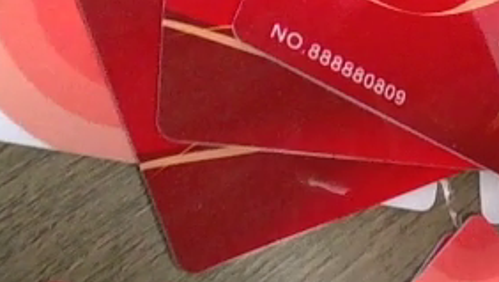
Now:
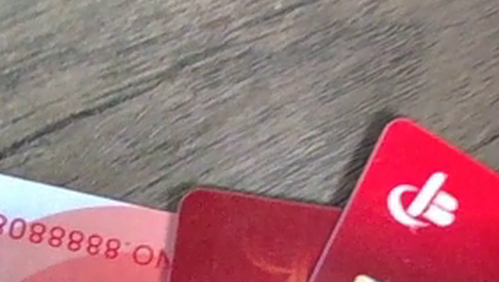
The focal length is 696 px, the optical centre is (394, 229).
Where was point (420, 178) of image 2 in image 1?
out of view
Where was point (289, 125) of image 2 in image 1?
out of view
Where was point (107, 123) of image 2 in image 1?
out of view
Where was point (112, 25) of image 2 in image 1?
out of view
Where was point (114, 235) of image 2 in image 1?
out of view
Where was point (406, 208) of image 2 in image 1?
out of view
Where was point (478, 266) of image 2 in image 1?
out of view
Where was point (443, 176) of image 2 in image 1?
out of view
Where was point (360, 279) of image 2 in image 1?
out of view
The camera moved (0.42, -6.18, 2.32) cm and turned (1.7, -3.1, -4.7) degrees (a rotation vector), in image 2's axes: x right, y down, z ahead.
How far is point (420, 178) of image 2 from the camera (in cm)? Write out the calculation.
Same point in image 1: out of view, so can't triangulate
Estimated depth ≈ 10.3 cm
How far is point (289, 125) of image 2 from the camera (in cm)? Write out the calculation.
Same point in image 1: out of view, so can't triangulate
Estimated depth ≈ 9.9 cm
